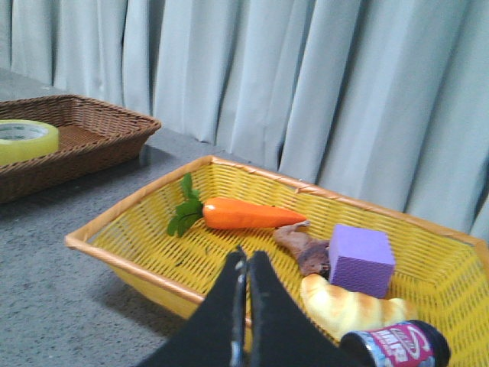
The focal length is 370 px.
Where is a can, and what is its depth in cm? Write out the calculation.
Position in the image: (397, 345)
Edges: (340, 343), (447, 343)
Size in pixels = 447 − 340 = 107 px
Real size ≈ 8.8 cm
Distance = focal length × real size / size in pixels = 370 × 8.8 / 107 = 30.4 cm
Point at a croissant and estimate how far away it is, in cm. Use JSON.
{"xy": [348, 306], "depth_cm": 35.2}
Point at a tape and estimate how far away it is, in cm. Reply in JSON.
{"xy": [24, 140], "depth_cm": 51.3}
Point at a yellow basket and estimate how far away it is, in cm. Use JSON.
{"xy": [137, 199], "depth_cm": 42.4}
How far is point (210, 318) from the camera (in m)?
0.076
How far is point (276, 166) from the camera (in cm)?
74.7
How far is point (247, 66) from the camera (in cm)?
69.6
